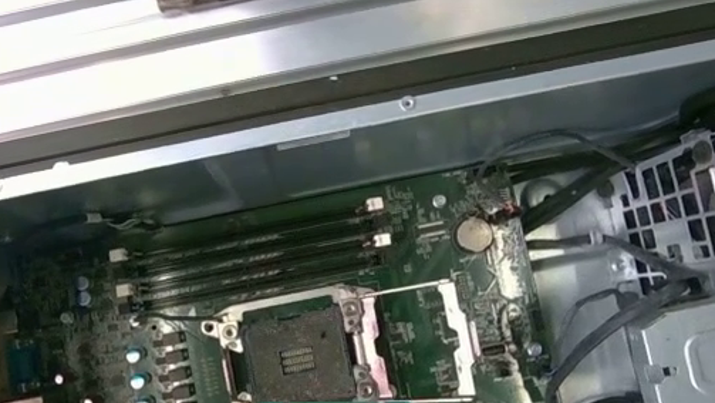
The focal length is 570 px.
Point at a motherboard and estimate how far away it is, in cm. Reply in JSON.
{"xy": [383, 292], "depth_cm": 31.9}
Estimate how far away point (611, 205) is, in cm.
34.1
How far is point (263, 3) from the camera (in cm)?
36.7
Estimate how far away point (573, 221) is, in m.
0.346
